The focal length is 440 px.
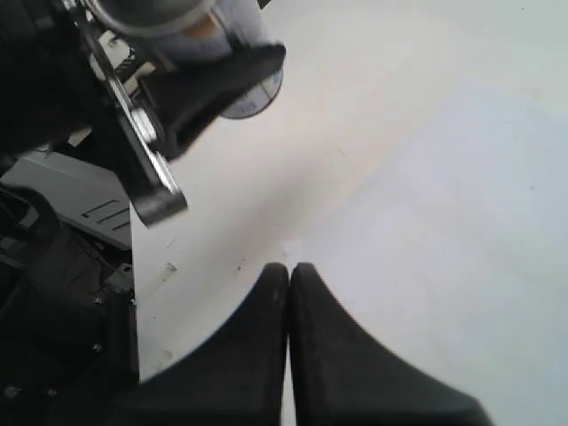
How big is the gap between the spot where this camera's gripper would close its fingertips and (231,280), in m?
0.304

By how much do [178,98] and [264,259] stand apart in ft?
0.731

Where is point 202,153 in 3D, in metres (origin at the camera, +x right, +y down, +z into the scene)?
(-0.113, -0.059, 0.615)

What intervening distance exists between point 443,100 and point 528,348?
213 millimetres

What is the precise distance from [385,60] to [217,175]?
0.789 ft

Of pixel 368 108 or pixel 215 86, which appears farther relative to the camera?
pixel 368 108

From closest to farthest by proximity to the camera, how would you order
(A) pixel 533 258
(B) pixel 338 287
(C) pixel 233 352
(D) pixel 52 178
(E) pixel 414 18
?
1. (C) pixel 233 352
2. (A) pixel 533 258
3. (B) pixel 338 287
4. (E) pixel 414 18
5. (D) pixel 52 178

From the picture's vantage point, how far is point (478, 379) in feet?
0.763

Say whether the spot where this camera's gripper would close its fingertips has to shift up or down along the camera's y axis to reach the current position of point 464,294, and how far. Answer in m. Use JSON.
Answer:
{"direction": "down", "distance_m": 0.026}

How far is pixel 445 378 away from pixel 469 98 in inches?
8.47

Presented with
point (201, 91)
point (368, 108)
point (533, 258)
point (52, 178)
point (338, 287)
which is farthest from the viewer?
point (52, 178)

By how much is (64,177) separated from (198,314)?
1.778 metres

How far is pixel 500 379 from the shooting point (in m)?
0.226

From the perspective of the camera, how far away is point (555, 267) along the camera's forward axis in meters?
0.240

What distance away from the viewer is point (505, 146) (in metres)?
0.304

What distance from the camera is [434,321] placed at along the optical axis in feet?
0.869

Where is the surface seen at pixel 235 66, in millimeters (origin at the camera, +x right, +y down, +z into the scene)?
(-24, -65, 220)

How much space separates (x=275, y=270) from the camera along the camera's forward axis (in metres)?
0.111

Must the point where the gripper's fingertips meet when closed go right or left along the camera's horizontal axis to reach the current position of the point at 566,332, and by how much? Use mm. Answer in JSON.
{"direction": "right", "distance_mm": 139}

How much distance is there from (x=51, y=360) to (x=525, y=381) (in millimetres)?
423

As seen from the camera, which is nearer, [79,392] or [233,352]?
[233,352]

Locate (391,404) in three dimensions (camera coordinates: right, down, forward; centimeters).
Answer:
(1.3, 2.6, 5.4)

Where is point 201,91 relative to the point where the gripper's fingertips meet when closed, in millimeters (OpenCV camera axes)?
(-42, -84, 93)

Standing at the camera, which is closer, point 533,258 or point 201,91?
point 201,91

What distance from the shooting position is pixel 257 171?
49.6 centimetres

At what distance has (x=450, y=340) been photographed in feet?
0.831

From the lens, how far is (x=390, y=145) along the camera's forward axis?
1.246ft
